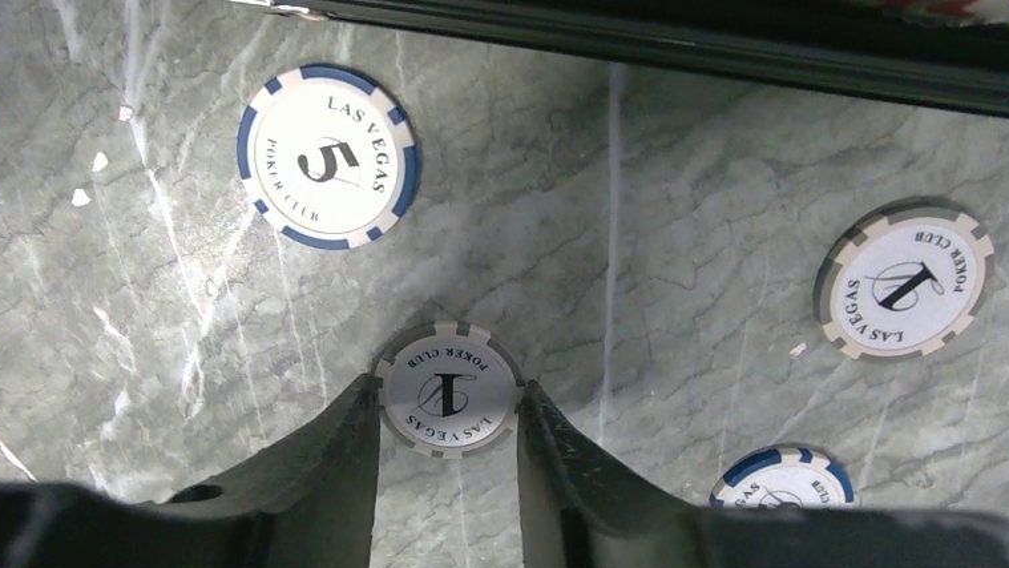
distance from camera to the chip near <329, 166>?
0.127 meters
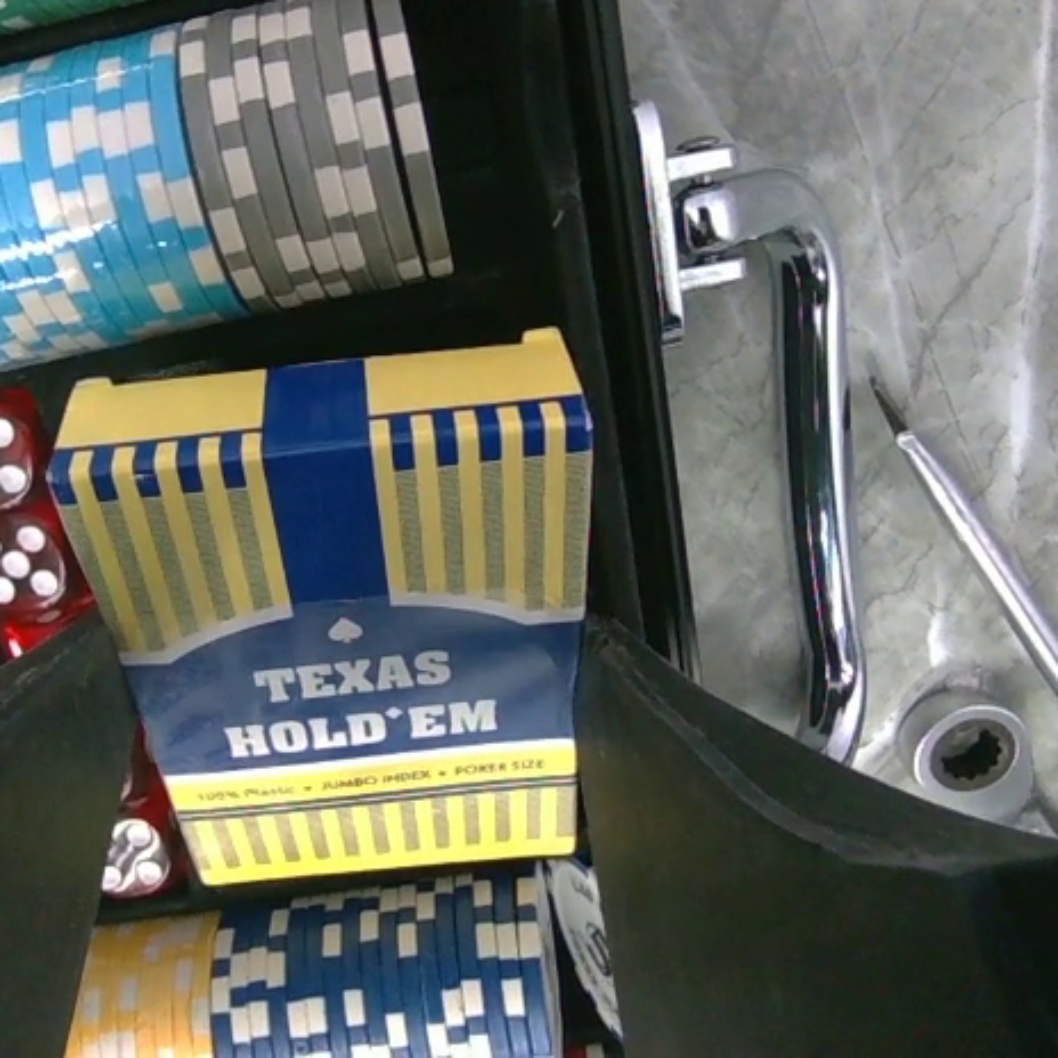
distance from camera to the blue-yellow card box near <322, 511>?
0.119 meters
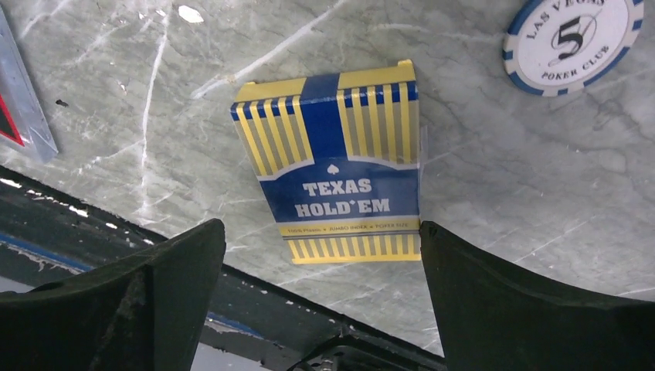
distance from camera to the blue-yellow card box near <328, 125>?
0.118 meters
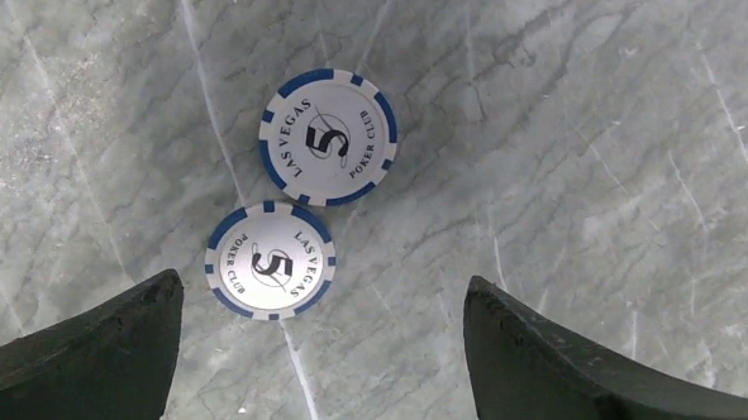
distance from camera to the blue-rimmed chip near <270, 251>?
0.168 meters
